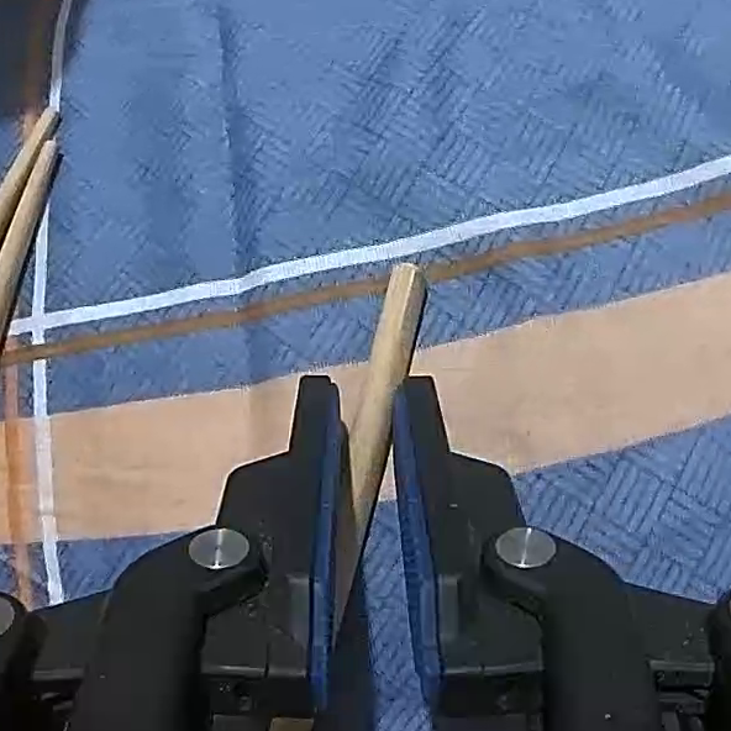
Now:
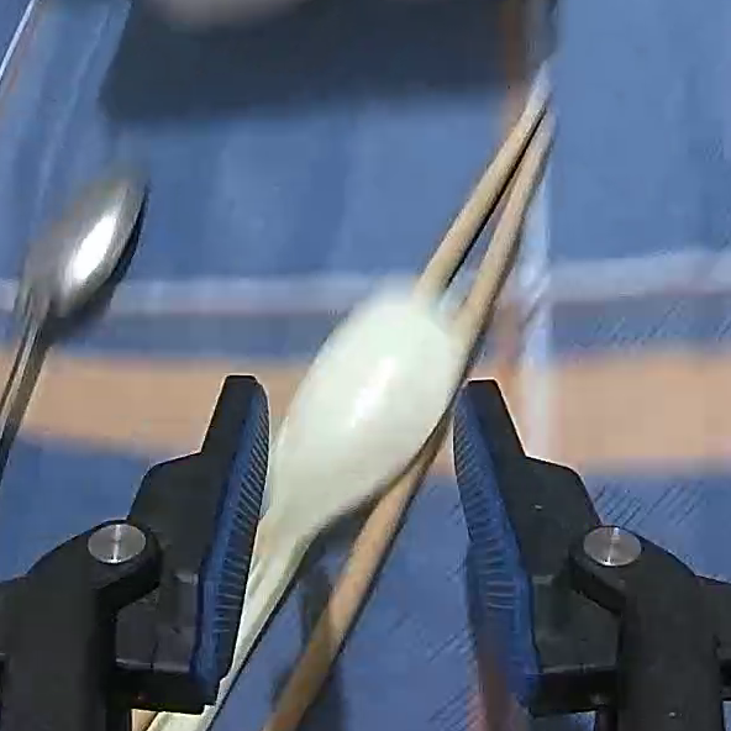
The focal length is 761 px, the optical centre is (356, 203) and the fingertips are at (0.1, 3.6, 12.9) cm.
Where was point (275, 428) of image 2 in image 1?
out of view
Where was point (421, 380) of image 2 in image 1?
out of view
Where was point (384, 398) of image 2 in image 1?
out of view
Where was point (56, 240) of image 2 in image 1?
out of view
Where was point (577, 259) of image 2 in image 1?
[78, 289]
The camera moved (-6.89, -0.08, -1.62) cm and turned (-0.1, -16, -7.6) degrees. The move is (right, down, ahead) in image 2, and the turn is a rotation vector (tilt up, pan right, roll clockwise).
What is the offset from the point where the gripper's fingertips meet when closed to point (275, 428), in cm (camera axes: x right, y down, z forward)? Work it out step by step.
In image 1: out of view, so can't triangulate
Estimated depth ≈ 18.3 cm
Right of the camera ≈ -2.0 cm
Down from the camera ≈ 5.6 cm
From the fingertips = (right, down, depth) − fingertips = (-2.0, 5.6, 18.3) − (0.1, 3.6, 12.9) = (-2.1, 2.0, 5.4) cm
Between the fingers? no
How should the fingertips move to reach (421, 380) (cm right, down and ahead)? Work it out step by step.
In image 1: out of view, so can't triangulate
Estimated depth ≈ 17.0 cm
Right of the camera = (x − centre x) × depth ÷ focal length = (421 − 356) × 17.0 ÷ 761 = 1.5 cm
Down from the camera = (y − centre y) × depth ÷ focal length = (380 − 203) × 17.0 ÷ 761 = 4.0 cm
From the fingertips = (right, down, depth) − fingertips = (1.5, 4.0, 17.0) − (0.1, 3.6, 12.9) = (1.4, 0.4, 4.1) cm
Between the fingers? no
